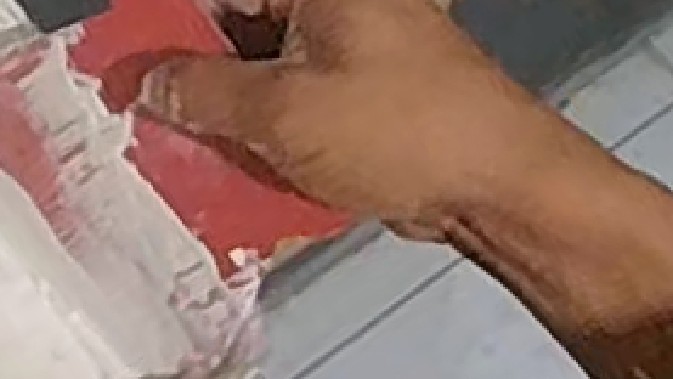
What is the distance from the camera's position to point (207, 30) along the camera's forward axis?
436 millimetres

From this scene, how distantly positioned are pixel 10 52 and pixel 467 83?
0.150m

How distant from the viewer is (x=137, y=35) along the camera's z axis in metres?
0.441

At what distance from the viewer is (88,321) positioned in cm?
46.7

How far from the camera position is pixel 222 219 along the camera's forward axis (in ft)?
1.460

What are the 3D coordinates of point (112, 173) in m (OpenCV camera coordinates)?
(-0.071, -0.005, 0.452)

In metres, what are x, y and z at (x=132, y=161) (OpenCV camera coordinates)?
(-0.065, -0.009, 0.450)

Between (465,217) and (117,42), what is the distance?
122mm

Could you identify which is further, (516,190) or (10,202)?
(10,202)

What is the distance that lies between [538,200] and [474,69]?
4.1 centimetres

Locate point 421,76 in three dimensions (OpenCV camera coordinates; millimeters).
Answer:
(23, -31, 403)

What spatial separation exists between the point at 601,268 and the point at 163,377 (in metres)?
0.144

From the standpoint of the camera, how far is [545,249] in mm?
413

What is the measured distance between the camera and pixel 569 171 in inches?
16.18

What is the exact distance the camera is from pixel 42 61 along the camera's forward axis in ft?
1.486

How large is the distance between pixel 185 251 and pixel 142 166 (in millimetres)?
30

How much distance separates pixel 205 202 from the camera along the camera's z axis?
446 millimetres

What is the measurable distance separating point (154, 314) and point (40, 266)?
0.043 metres

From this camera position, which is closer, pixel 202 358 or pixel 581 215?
pixel 581 215

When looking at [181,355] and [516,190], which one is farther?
[181,355]

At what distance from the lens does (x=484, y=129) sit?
0.405m
